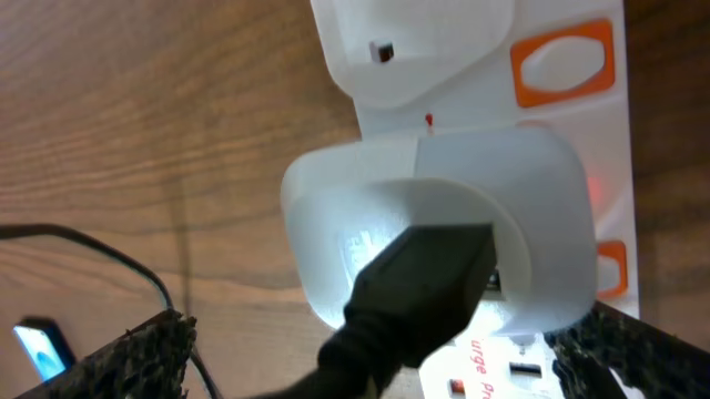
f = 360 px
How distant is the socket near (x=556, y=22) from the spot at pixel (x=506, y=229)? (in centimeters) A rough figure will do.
5
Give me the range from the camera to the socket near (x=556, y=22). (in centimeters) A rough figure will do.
8
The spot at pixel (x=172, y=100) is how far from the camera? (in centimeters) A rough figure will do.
17
